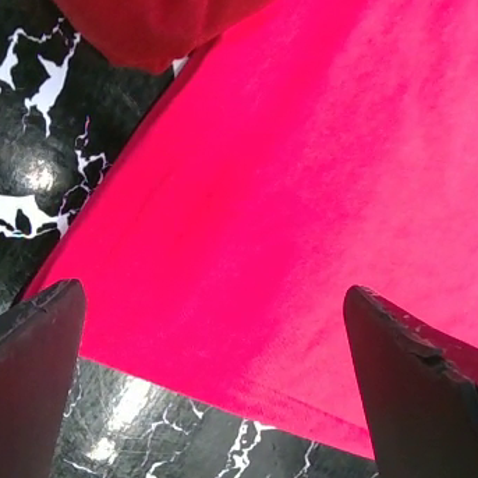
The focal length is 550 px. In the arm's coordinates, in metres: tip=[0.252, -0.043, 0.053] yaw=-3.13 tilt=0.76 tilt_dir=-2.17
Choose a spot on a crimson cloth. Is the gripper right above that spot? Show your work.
Crimson cloth: pixel (431, 128)
Spot straight below the gripper: (152, 253)
Error right in the image ≈ 0.127 m
Error up in the image ≈ 0.039 m
Image right, in the arm's axes = (cos(yaw), sin(yaw)) = (cos(-3.13), sin(-3.13)) = (-1.000, -0.012)
Image up, in the arm's axes = (-sin(yaw), cos(yaw)) = (0.012, -1.000)
Move = error right · image right + error up · image up = 0.127 · (-1.000, -0.012) + 0.039 · (0.012, -1.000) = (-0.127, -0.041) m
Target = tip + move = (0.252, -0.043) + (-0.127, -0.041) = (0.125, -0.084) m
Length of the move = √((-0.127)² + (-0.041)²) = 0.133 m
Lined up (within 0.02 m)? 0.133 ≥ 0.02, so no
